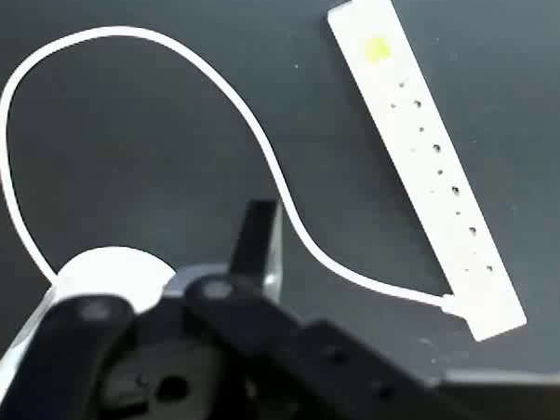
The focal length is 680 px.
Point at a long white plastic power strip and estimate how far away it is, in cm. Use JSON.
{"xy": [366, 25], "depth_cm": 53.3}
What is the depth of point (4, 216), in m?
0.622
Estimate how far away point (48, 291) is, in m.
0.641
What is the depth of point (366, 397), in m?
0.084
